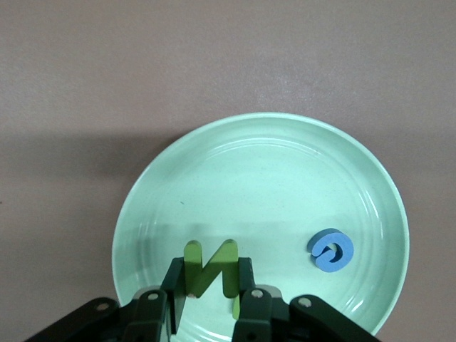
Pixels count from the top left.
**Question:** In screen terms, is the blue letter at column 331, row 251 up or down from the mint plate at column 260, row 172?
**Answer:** down

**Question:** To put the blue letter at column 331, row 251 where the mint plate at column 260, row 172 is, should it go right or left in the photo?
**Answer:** left

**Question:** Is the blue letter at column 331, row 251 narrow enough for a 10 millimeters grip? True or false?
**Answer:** false

